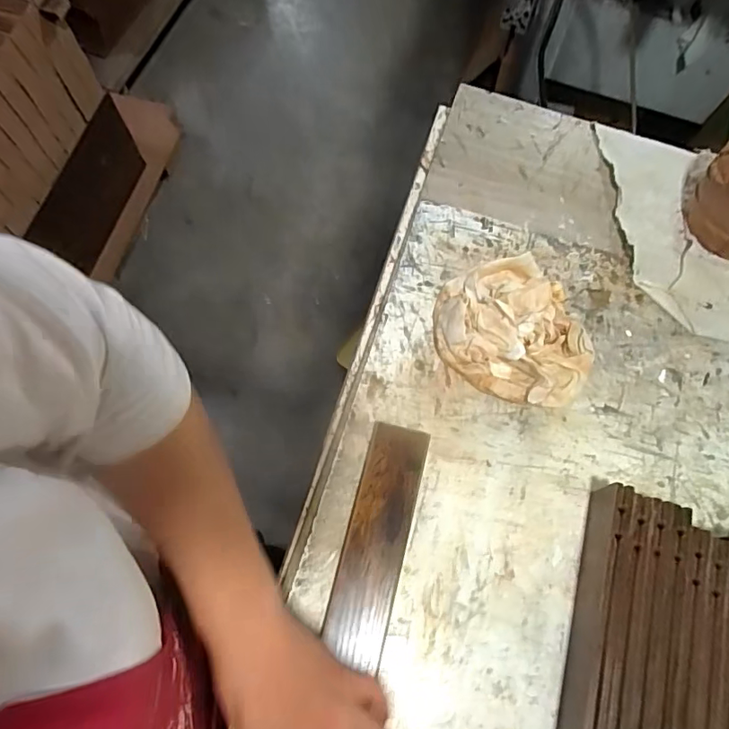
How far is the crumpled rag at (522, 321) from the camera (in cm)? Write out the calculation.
Endpoints: (432, 337), (589, 337)
Actual size ≈ 13.4 cm
Size in pixels = 589 - 432 = 157 px
Focal length ≈ 510 px
Distance = focal length * actual size / size in pixels = 510 * 13.4 / 157 = 43.5 cm
